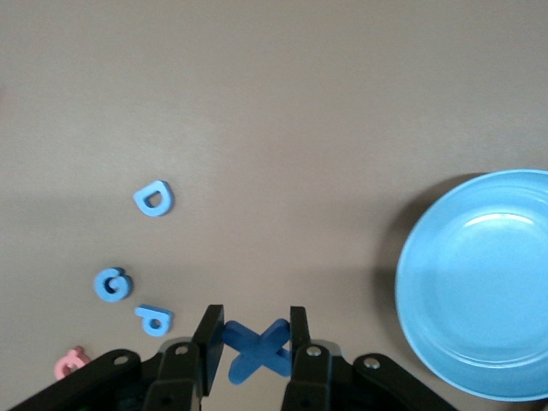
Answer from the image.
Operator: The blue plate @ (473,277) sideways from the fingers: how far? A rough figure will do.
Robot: 18 cm right
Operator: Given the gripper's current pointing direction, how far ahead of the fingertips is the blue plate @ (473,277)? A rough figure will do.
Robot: around 12 cm
